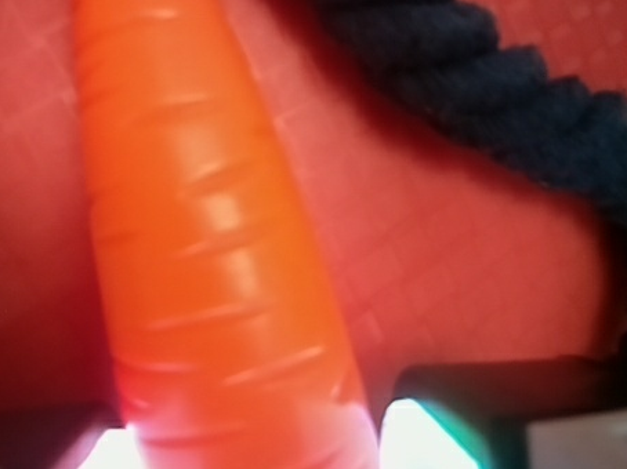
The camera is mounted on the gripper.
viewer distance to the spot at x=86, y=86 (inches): 1.8
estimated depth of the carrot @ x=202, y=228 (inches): 1.7
